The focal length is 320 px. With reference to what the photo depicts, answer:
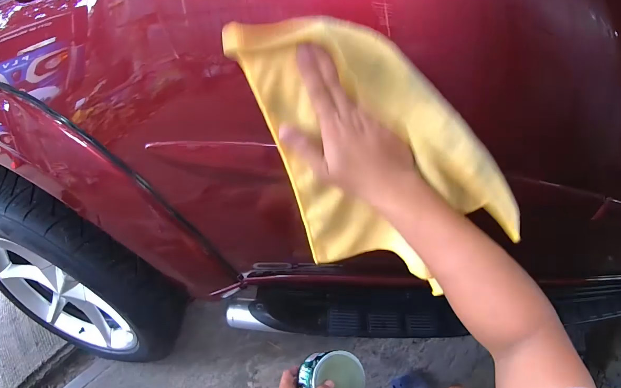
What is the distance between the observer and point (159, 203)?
441 millimetres

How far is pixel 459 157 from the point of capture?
277 millimetres

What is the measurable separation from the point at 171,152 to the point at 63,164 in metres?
0.437

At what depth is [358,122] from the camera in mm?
316

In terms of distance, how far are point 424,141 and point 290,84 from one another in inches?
5.75

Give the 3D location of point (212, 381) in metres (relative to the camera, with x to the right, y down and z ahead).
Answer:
(-0.331, 0.615, 0.907)

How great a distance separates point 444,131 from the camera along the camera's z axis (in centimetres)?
27.7

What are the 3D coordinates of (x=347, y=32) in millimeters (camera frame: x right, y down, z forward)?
(33, -150, 271)

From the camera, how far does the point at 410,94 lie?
280 mm

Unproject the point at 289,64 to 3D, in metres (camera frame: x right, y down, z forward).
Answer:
(-0.022, -0.132, 0.311)

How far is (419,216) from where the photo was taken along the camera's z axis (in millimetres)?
313

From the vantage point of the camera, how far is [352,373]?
50.9 cm

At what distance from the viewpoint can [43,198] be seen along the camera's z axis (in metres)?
0.486

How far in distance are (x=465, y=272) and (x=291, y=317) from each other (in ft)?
1.721

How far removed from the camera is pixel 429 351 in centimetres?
104.2
